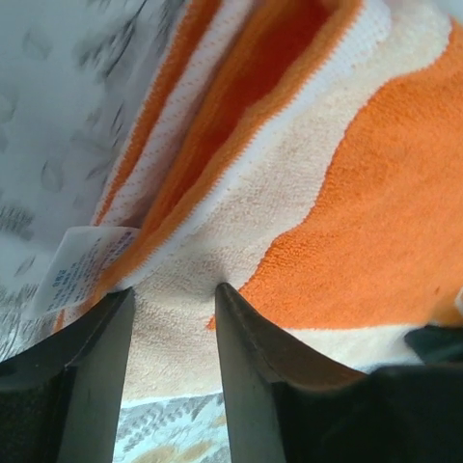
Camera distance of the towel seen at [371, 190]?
17.2 cm
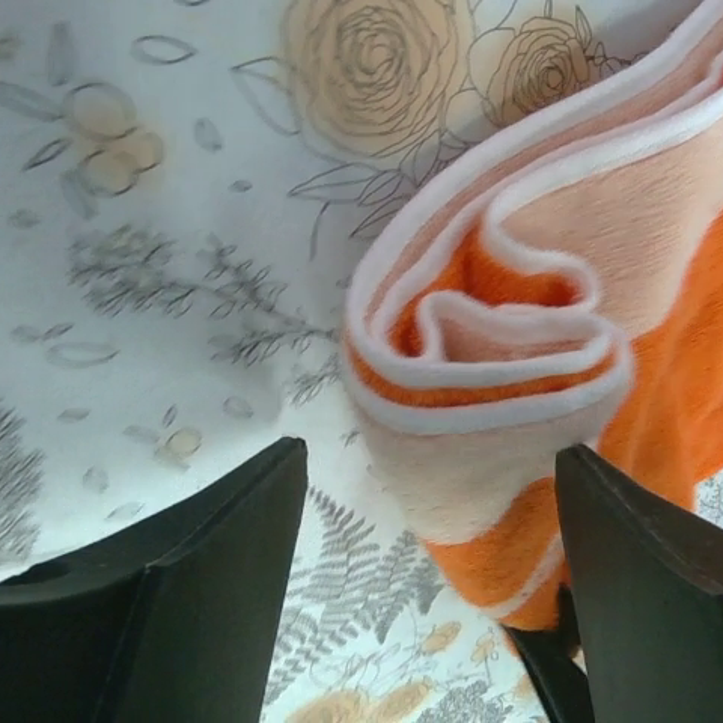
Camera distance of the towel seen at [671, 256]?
15.4 cm
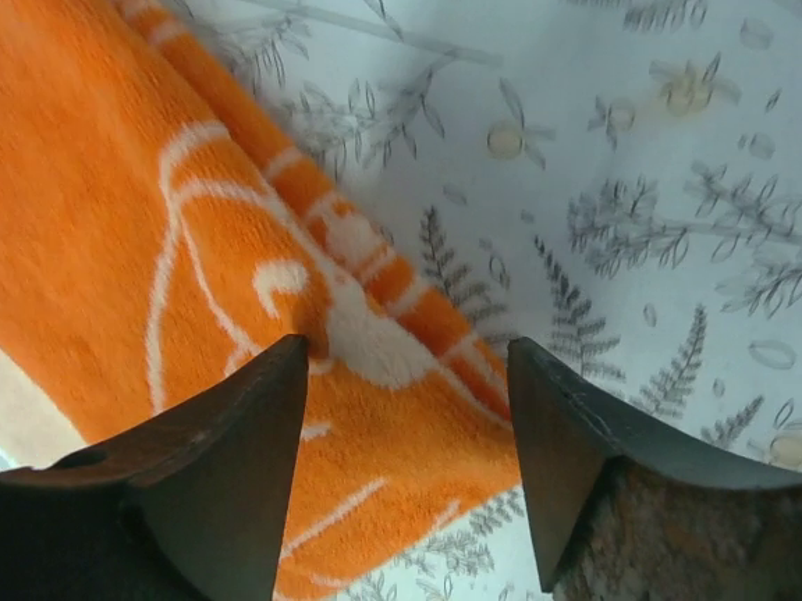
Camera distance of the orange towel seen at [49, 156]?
17.4 cm
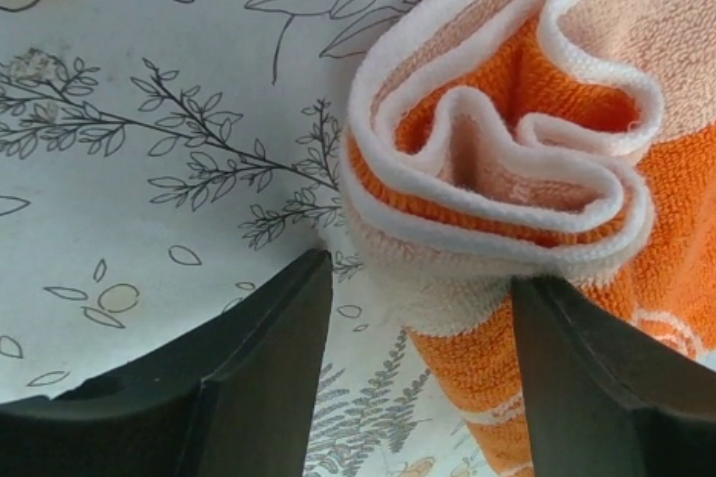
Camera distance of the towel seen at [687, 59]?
14.2 cm
